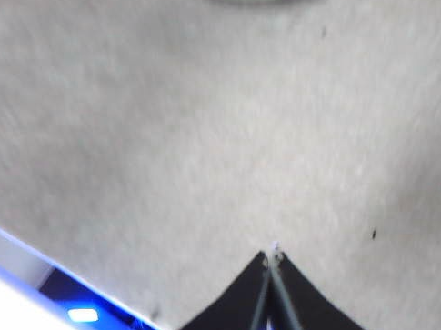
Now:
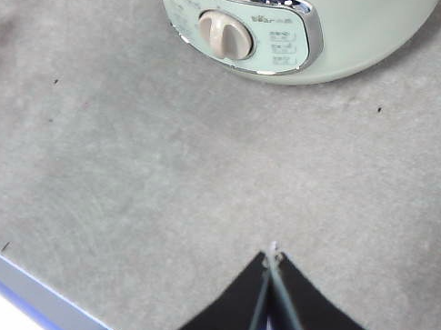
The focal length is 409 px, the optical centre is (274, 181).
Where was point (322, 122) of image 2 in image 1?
[265, 43]
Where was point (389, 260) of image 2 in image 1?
[325, 186]
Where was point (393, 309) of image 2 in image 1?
[326, 231]
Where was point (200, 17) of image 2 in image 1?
out of view
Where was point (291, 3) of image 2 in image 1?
out of view
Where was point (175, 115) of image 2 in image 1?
[102, 27]
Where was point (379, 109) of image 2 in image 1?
[324, 32]
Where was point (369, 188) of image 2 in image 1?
[310, 115]
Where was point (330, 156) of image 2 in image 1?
[272, 81]
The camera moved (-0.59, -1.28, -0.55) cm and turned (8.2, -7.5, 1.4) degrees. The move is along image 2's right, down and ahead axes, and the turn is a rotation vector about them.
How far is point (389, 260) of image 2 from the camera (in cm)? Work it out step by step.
Match in image 1: (325, 186)
Lens distortion: small
With the camera's turn undone = (325, 186) rotated by (-8.2, 7.5, -1.4) degrees = (382, 244)
Disparity in y = 244 − 260 = -16 px
Pixels from centre = 244 − 181 = 63 px
Depth = (focal length × move down − pixels from centre × move ahead) / disparity = (409 × (-1.28) − 63 × (-0.55)) / (-16) = (-523.52 − (-34.65)) / (-16) = -488.87 / (-16) = 30.6 cm
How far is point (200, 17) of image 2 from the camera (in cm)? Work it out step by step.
Match in image 1: out of view, so can't triangulate
Depth ≈ 27.7 cm
